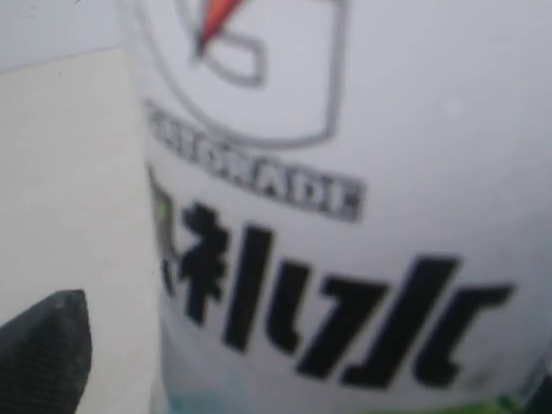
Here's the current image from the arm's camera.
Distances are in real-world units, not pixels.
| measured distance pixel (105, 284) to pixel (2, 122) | 17.0 cm. |
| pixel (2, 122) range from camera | 29.8 cm. |
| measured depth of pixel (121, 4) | 42.7 cm. |
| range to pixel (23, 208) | 22.4 cm. |
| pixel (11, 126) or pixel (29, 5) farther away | Pixel (29, 5). |
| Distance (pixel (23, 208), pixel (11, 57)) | 20.1 cm. |
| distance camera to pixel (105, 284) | 18.7 cm. |
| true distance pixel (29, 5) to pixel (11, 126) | 12.3 cm. |
